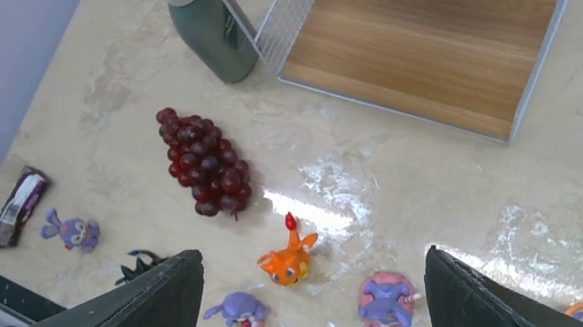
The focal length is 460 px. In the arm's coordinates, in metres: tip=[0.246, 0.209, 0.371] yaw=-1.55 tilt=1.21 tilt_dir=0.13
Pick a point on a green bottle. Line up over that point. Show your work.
Green bottle: pixel (203, 14)
Spot straight below the gripper: (407, 319)
Error right in the image ~ -0.194 m
Error up in the image ~ 0.328 m
Image right, in the arm's axes = (cos(yaw), sin(yaw)) = (cos(-1.55), sin(-1.55)) = (0.021, -1.000)
Image up, in the arm's axes = (-sin(yaw), cos(yaw)) = (1.000, 0.021)
Move = error right * image right + error up * image up = -0.194 * (0.021, -1.000) + 0.328 * (1.000, 0.021) = (0.324, 0.201) m
Goal = tip + move = (0.246, 0.209) + (0.324, 0.201) = (0.570, 0.410) m
Distance to move = sqrt(0.324**2 + 0.201**2) = 0.381 m
Lined up before moving (within 0.02 m)? 0.381 >= 0.02, so no
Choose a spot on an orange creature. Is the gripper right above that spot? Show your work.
Orange creature: pixel (285, 256)
Spot straight below the gripper: (407, 319)
Error right in the image ~ -0.124 m
Error up in the image ~ 0.069 m
Image right, in the arm's axes = (cos(yaw), sin(yaw)) = (cos(-1.55), sin(-1.55)) = (0.021, -1.000)
Image up, in the arm's axes = (-sin(yaw), cos(yaw)) = (1.000, 0.021)
Move = error right * image right + error up * image up = -0.124 * (0.021, -1.000) + 0.069 * (1.000, 0.021) = (0.066, 0.125) m
Goal = tip + move = (0.246, 0.209) + (0.066, 0.125) = (0.312, 0.334) m
Distance to move = sqrt(0.066**2 + 0.125**2) = 0.141 m
Lined up (within 0.02 m)? 0.141 >= 0.02, so no
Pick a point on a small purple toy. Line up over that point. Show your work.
Small purple toy: pixel (240, 311)
Spot straight below the gripper: (407, 319)
Error right in the image ~ -0.178 m
Error up in the image ~ 0.015 m
Image right, in the arm's axes = (cos(yaw), sin(yaw)) = (cos(-1.55), sin(-1.55)) = (0.021, -1.000)
Image up, in the arm's axes = (-sin(yaw), cos(yaw)) = (1.000, 0.021)
Move = error right * image right + error up * image up = -0.178 * (0.021, -1.000) + 0.015 * (1.000, 0.021) = (0.011, 0.178) m
Goal = tip + move = (0.246, 0.209) + (0.011, 0.178) = (0.257, 0.387) m
Distance to move = sqrt(0.011**2 + 0.178**2) = 0.178 m
Lined up before moving (within 0.02 m)? 0.178 >= 0.02, so no
